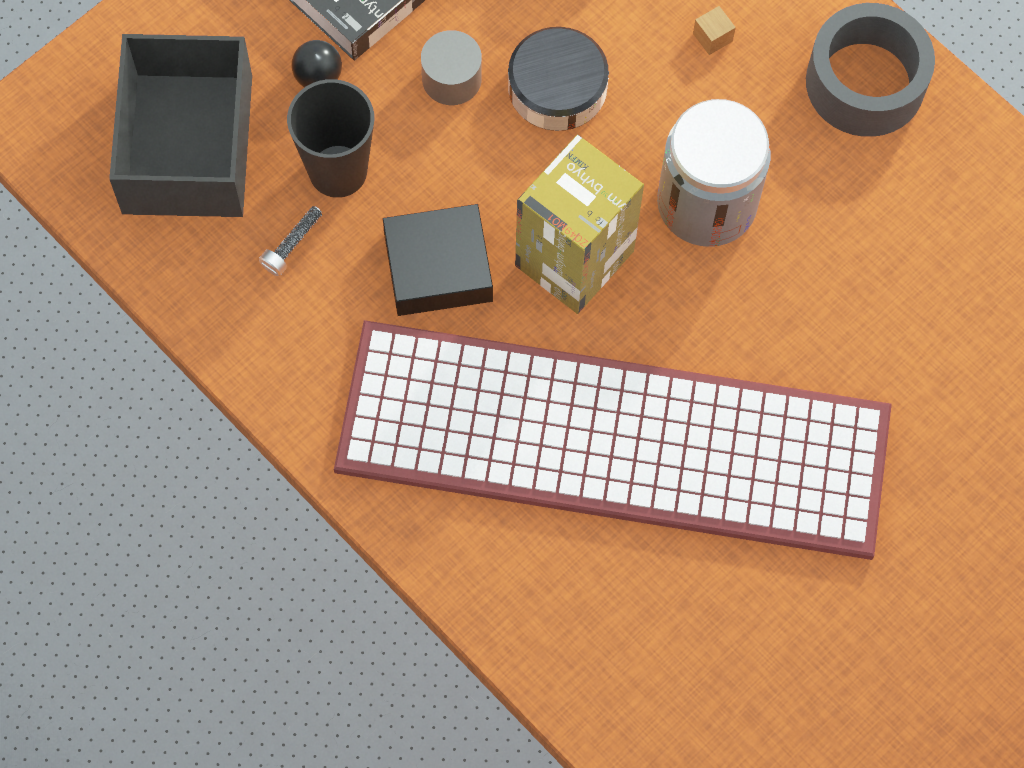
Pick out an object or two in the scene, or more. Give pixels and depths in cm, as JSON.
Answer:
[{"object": "jar", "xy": [713, 172], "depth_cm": 180.5}, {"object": "keyboard", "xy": [616, 439], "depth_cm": 183.3}]

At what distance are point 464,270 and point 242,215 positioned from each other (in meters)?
0.198

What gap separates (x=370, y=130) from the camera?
183.4 centimetres

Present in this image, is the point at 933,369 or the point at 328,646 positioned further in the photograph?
the point at 328,646

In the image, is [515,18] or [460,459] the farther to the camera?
[515,18]

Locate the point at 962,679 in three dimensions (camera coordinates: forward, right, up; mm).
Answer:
(1786, 351, -231)

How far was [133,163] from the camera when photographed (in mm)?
1927

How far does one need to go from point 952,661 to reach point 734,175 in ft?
1.370

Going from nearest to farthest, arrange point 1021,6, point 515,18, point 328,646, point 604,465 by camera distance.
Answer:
1. point 604,465
2. point 515,18
3. point 328,646
4. point 1021,6

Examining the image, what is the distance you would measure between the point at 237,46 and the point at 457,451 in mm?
390

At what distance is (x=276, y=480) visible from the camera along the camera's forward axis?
2670mm

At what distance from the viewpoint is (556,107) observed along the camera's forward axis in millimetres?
1914

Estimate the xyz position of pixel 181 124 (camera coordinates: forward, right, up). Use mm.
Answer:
(1940, -280, 220)

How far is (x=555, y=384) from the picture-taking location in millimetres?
1848

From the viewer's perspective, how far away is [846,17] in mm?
1932

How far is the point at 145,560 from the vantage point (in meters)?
2.635

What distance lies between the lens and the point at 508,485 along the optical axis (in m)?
1.822

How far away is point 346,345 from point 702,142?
1.096ft
